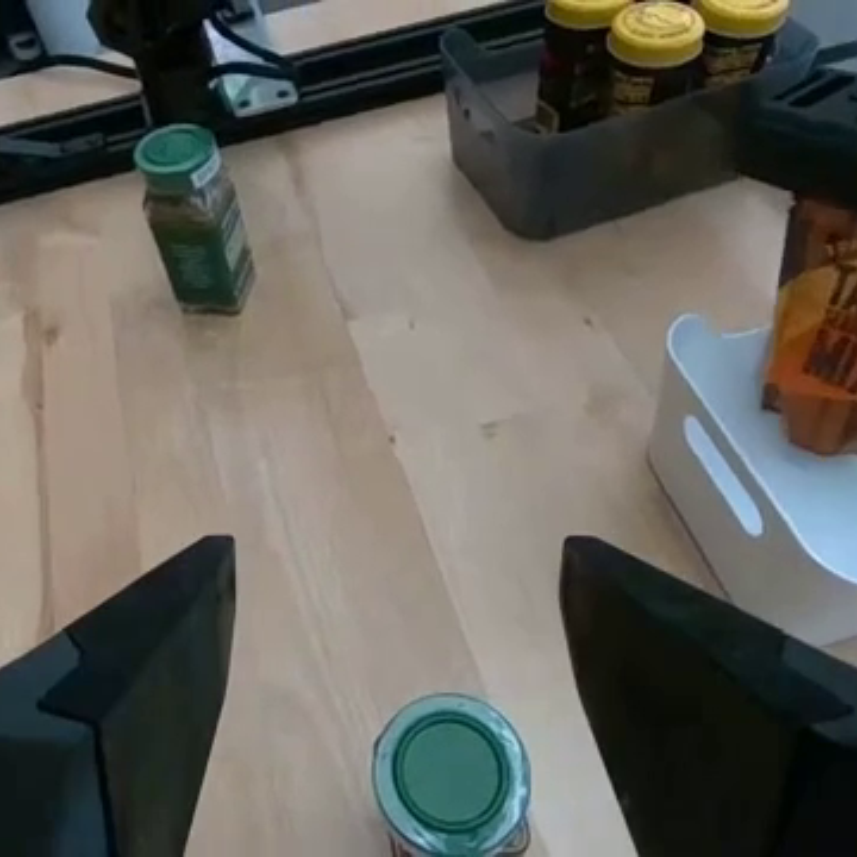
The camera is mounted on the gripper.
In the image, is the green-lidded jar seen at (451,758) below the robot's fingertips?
Yes.

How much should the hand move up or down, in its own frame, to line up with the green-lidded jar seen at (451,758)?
Down 11.0 cm.

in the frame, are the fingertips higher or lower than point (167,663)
Higher.

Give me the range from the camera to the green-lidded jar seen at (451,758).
~22.0 cm.

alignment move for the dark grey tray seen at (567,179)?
Right 13.0 cm / up 3.5 cm.

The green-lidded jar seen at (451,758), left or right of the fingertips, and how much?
Right 2.5 cm.

